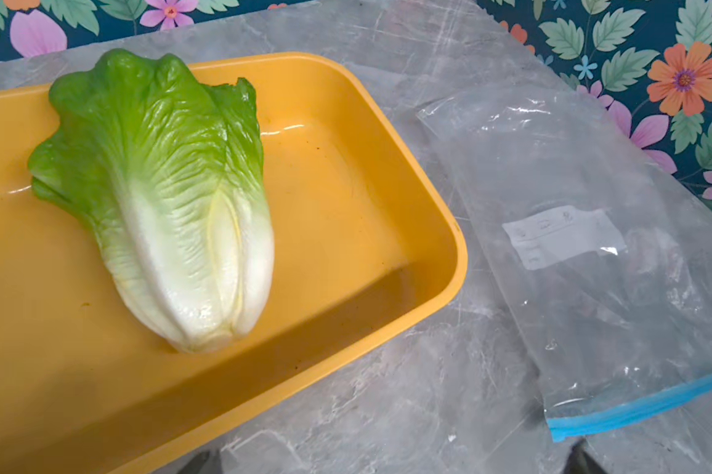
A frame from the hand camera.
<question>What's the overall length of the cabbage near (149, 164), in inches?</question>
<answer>6.6 inches</answer>
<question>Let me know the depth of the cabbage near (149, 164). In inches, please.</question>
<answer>9.6 inches</answer>
